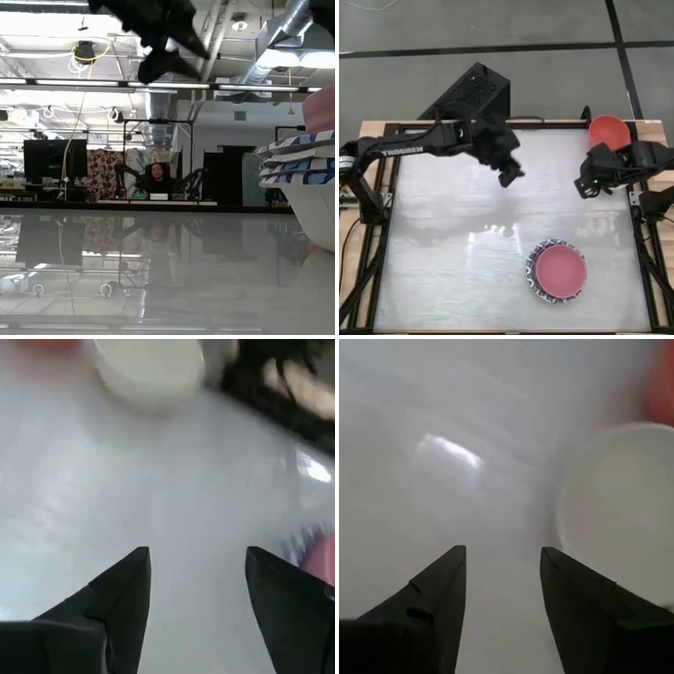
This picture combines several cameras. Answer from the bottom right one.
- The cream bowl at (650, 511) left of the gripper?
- Nope
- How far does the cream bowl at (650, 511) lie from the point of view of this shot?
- Roughly 0.293 m.
